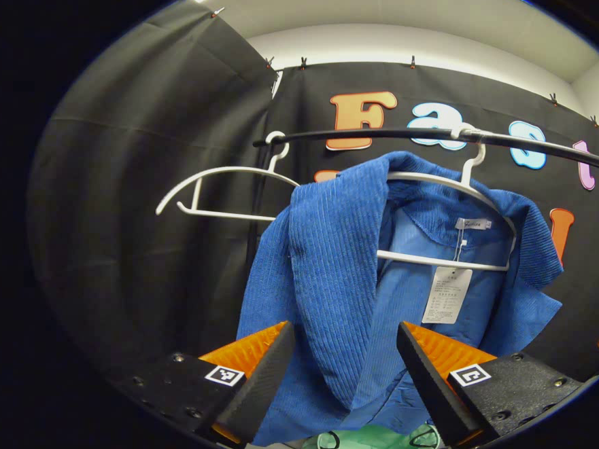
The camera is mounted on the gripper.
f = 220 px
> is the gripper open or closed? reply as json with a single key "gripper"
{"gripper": "open"}
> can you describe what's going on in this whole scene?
a blue corduroy garment with a paper tag hangs on a white hanger from a rail, with an empty white hanger beside it. behind them is a black cloth backdrop with colorful cutout letters on it. a gripper with black and orange fingers reaches in from the bottom, with something shiny and green between them at the edge.
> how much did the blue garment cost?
can't tell from the photo
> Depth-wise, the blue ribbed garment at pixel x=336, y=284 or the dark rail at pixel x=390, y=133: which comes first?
The blue ribbed garment.
